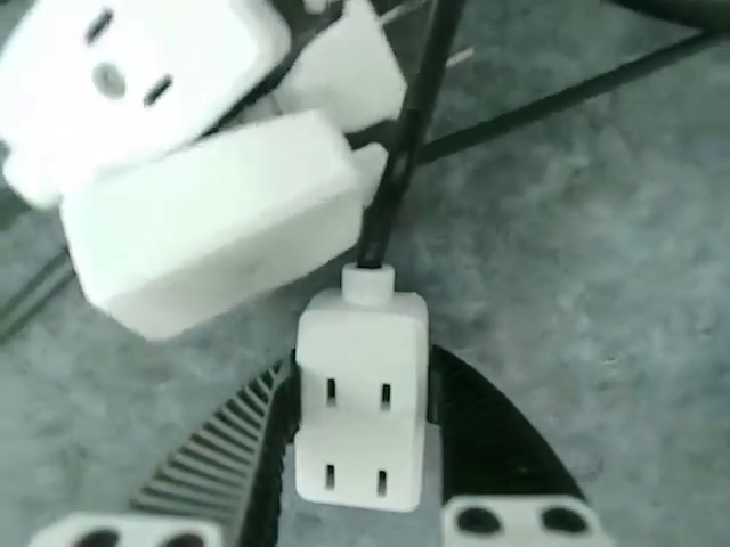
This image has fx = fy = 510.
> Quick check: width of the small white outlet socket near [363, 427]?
1.1in, roughly.
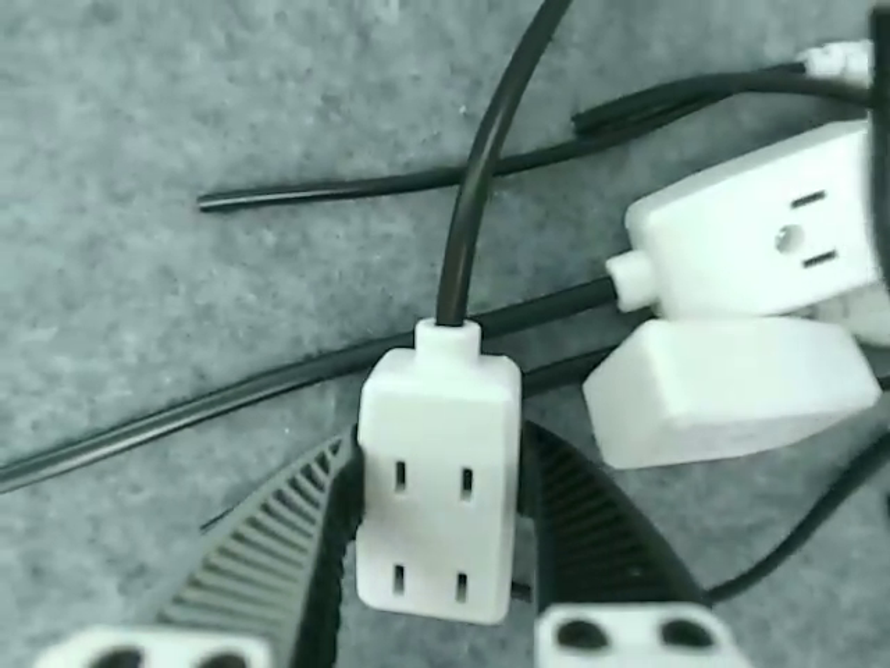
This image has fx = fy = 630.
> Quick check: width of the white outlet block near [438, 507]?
1.1in, roughly.
